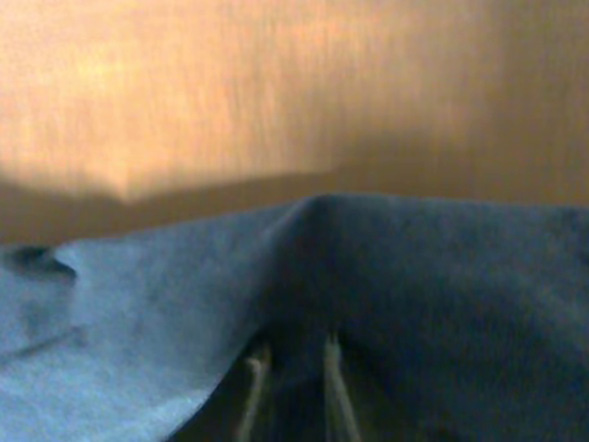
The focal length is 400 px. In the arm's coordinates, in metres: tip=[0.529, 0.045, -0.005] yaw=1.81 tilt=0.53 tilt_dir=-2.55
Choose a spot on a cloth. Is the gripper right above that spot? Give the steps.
Cloth: pixel (509, 308)
Spot straight below the gripper: (298, 362)
Error right in the image: about 0.049 m
Error up in the image: about 0.014 m
Image right, in the arm's axes = (cos(yaw), sin(yaw)) = (cos(1.81), sin(1.81)) = (-0.237, 0.972)
Image up, in the arm's axes = (-sin(yaw), cos(yaw)) = (-0.972, -0.237)
Move = error right * image right + error up * image up = 0.049 * (-0.237, 0.972) + 0.014 * (-0.972, -0.237) = (-0.025, 0.044) m
Target = tip + move = (0.529, 0.045) + (-0.025, 0.044) = (0.504, 0.089) m
Distance to move = sqrt((-0.025)^2 + 0.044^2) = 0.051 m
Lined up (within 0.02 m)? 0.051 >= 0.02, so no
